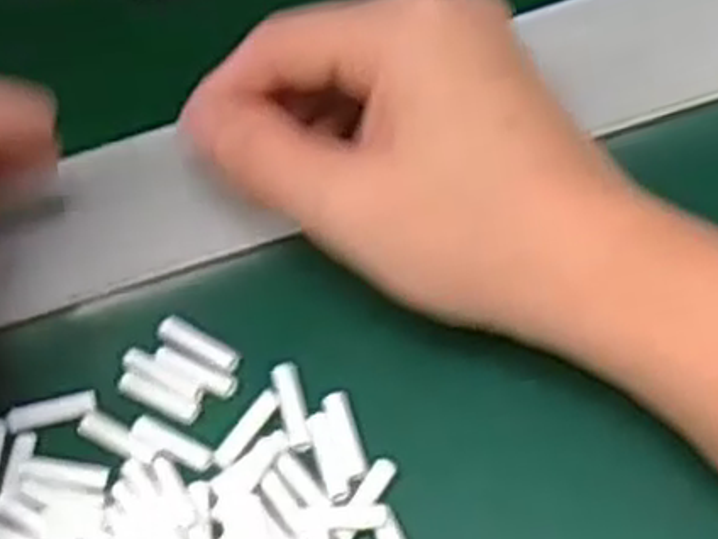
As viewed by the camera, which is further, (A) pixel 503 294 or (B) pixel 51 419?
(B) pixel 51 419

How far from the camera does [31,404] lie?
31.5 centimetres

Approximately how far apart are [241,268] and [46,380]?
0.060 m

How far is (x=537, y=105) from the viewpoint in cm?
28.6

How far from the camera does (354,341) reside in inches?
12.45

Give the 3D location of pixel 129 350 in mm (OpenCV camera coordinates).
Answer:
(-61, 21, 320)

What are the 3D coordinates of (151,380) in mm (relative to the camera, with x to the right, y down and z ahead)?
(-54, 29, 316)

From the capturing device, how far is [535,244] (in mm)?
279

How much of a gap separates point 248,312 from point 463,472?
71 millimetres

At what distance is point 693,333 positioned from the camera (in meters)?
0.267

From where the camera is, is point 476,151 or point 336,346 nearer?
point 476,151

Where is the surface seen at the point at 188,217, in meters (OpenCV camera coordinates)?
(-0.049, -0.015, 0.348)

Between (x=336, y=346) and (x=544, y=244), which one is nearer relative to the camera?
(x=544, y=244)

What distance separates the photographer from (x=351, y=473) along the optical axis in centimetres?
29.9

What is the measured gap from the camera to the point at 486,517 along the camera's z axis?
0.292 meters

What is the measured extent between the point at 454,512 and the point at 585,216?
7.7cm

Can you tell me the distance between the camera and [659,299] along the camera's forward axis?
270mm

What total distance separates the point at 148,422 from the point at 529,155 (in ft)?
0.382

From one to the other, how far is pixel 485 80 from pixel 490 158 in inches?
0.71

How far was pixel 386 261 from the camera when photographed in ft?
0.954

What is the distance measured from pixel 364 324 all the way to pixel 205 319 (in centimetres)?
4.2
